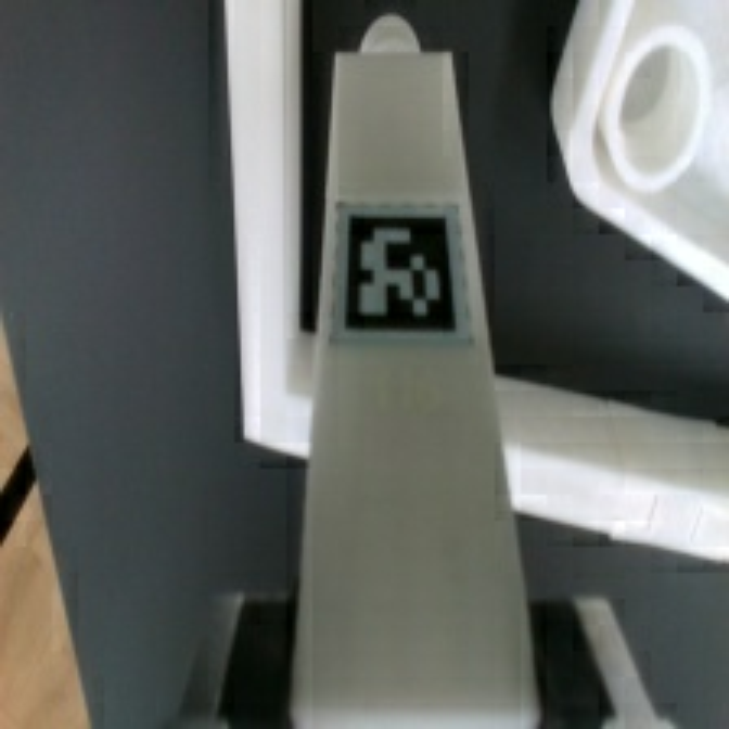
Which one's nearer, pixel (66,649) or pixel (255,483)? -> Pixel (255,483)
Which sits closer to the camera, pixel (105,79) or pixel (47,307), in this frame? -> Pixel (105,79)
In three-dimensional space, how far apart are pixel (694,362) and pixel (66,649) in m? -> 1.663 m
